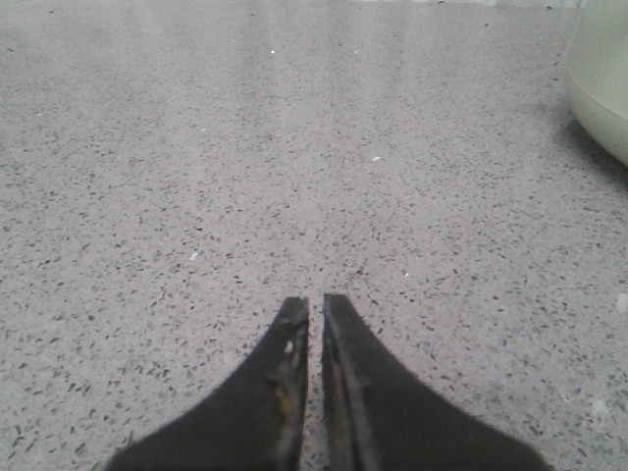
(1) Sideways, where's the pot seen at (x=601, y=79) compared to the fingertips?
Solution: 6 in to the right.
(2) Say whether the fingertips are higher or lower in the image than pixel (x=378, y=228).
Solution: The fingertips are lower in the image.
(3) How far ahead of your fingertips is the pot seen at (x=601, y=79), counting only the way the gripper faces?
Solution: Roughly 6 in ahead of the tips.
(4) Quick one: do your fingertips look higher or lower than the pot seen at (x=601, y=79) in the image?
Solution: In the image, the fingertips appear lower than the pot seen at (x=601, y=79).
